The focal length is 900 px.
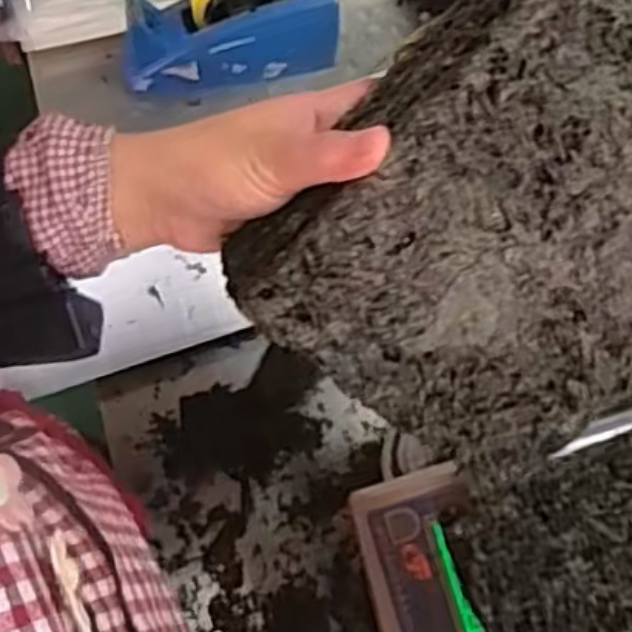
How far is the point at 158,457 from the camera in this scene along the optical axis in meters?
0.776

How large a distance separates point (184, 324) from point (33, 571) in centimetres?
43.9

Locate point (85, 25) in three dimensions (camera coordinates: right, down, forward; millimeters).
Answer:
(-227, -287, 852)

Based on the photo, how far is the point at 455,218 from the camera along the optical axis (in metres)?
0.387

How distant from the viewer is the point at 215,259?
76.0 centimetres

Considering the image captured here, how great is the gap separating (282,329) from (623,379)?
0.169 metres

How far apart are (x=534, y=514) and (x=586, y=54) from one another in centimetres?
25.5

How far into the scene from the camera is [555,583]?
1.636 feet

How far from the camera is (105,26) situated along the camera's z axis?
2.812ft

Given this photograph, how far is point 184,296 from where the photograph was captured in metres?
0.745

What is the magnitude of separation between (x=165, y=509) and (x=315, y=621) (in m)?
0.150

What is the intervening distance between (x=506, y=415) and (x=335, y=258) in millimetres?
123

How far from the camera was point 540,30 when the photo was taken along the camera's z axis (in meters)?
0.353

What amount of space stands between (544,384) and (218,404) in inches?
15.53

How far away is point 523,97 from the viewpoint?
36.6 cm

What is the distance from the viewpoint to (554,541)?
0.505 metres

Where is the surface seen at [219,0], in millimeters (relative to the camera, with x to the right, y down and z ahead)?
(-90, -291, 807)

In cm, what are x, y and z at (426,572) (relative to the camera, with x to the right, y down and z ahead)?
(6.5, 15.5, 57.6)
